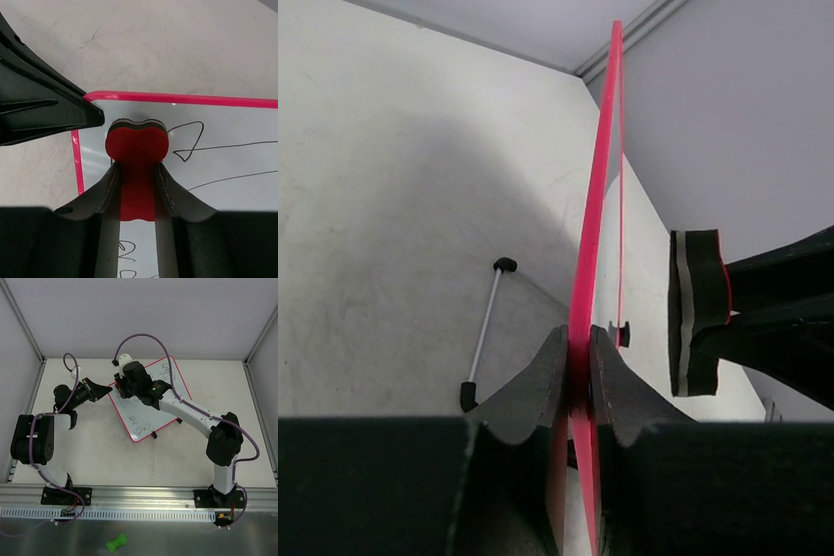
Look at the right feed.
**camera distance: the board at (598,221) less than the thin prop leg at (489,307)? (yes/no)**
yes

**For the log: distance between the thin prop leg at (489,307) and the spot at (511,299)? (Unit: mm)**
33 millimeters

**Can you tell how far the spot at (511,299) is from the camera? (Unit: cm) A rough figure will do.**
41 centimeters

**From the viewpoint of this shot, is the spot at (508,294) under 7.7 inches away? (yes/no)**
no

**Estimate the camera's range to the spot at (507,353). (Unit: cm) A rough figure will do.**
38 centimeters

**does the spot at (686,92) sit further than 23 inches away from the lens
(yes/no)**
yes

